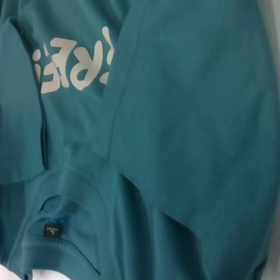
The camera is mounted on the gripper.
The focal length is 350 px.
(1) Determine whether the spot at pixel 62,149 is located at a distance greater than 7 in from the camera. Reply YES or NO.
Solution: YES.
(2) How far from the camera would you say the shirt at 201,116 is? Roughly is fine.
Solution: Around 9 in.
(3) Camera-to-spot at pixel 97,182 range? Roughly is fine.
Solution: Around 12 in.
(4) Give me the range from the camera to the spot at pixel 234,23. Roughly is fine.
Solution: Around 9 in.
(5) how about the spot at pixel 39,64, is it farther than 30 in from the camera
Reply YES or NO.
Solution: NO.
